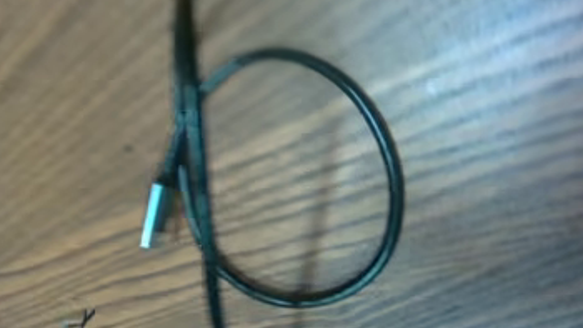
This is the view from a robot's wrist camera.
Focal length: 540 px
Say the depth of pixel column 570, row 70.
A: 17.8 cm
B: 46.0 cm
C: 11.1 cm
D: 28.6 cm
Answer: A
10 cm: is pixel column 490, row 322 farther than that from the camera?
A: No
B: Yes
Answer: B
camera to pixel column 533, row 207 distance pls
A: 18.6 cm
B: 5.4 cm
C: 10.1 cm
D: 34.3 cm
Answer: A
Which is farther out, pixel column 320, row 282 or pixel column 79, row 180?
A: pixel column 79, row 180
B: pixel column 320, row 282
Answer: A
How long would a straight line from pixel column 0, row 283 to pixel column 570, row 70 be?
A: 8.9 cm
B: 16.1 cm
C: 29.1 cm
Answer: C
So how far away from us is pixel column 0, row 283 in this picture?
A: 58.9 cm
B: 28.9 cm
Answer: B
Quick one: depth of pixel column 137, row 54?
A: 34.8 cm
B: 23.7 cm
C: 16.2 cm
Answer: B
